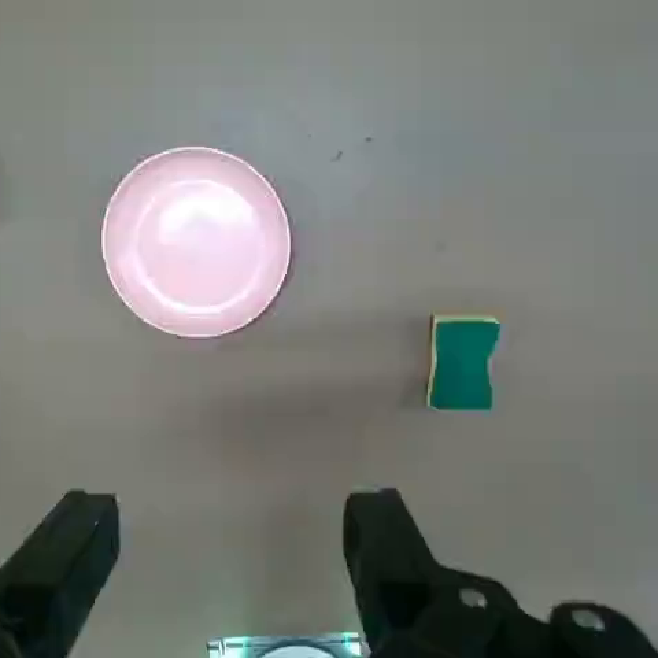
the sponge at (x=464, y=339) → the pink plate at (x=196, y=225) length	31.2 centimetres
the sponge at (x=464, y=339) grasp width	6.2 centimetres
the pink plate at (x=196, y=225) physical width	19.8 centimetres
